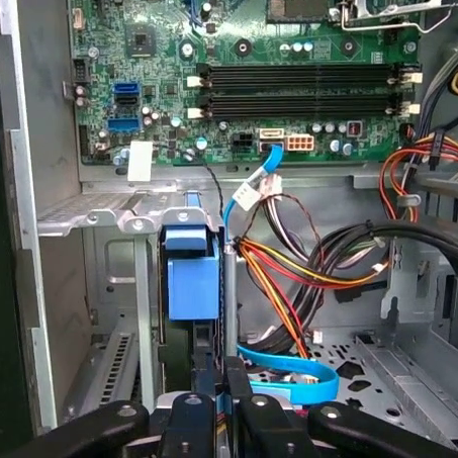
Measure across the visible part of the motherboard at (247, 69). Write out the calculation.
Physical size ~ 24.3 cm
Edges: (73, 69), (418, 69)
Apparent size = 418 - 73 = 345 px
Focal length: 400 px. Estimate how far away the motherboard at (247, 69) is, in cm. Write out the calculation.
Distance from the camera = focal length * physical size / apparent size = 400 * 24.3 / 345 = 28.2 cm
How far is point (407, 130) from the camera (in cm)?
28.9
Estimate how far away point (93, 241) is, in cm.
32.6
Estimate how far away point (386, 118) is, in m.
0.299
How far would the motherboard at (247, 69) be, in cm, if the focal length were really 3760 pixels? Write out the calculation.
Distance from the camera = focal length * physical size / apparent size = 3760 * 24.3 / 345 = 264.8 cm
